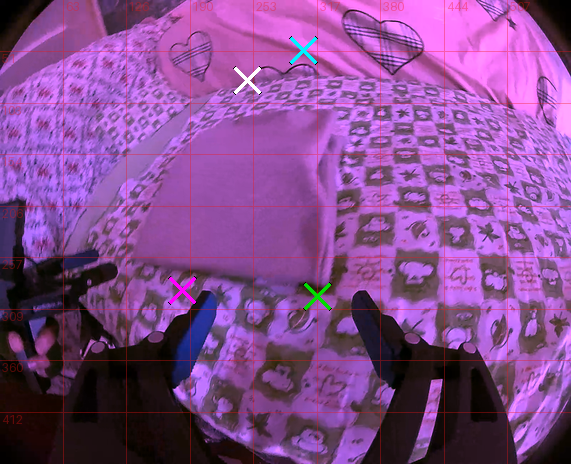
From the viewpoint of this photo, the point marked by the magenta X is 20.8 cm away.
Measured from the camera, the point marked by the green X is 17.1 cm away.
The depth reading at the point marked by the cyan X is 42.2 cm.
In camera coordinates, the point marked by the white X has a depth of 54.9 cm.
